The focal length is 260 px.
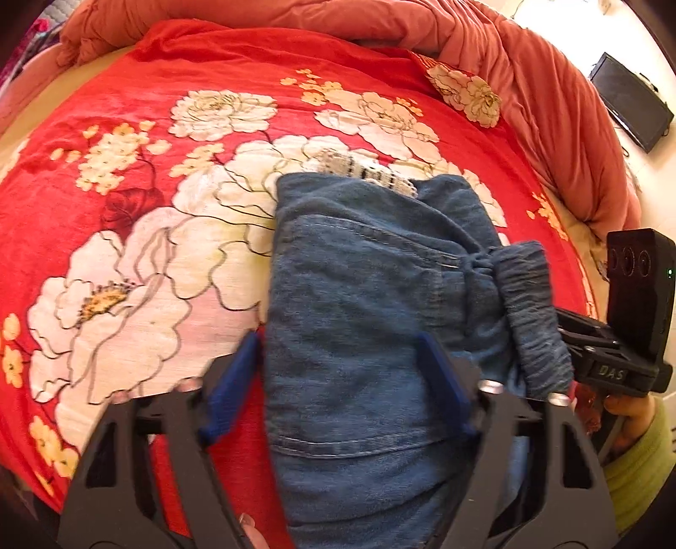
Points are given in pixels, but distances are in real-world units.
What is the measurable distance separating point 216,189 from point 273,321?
109mm

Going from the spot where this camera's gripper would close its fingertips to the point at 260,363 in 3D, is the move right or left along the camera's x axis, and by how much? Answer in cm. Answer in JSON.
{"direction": "left", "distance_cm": 3.3}

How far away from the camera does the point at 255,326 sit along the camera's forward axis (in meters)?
0.117

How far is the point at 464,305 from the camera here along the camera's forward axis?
0.378ft

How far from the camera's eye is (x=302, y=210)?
11.8 cm

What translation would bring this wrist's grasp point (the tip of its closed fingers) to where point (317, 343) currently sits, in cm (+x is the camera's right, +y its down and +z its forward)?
(-0.7, -0.9, -4.1)

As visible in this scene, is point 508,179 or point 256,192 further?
point 508,179

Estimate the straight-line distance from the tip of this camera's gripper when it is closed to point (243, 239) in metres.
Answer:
0.075

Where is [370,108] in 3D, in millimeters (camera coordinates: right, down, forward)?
(43, -207, 288)

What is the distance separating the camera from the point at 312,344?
89 millimetres

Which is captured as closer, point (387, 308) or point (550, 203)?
point (387, 308)

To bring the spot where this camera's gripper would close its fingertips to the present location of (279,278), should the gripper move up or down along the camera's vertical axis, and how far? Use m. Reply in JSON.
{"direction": "up", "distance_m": 0.031}

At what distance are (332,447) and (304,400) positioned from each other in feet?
0.064

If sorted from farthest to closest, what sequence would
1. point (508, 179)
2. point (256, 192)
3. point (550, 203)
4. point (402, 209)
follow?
point (550, 203) → point (508, 179) → point (256, 192) → point (402, 209)

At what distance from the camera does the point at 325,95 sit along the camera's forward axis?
0.897 ft

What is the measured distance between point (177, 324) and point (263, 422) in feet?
0.197

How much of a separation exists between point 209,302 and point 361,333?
0.075m

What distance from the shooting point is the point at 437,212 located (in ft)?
0.454

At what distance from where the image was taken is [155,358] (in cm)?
9.2

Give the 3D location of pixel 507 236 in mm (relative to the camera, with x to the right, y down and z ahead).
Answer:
(186, -36, 238)

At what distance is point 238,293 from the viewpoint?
0.405 ft

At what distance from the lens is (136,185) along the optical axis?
0.458ft

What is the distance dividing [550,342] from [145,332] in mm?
201

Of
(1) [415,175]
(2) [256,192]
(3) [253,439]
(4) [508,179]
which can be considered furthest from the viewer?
(4) [508,179]

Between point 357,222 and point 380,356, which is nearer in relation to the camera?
point 380,356

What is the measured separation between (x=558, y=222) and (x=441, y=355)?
427 mm

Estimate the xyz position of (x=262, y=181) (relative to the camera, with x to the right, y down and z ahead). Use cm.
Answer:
(-5.2, -6.2, 17.0)
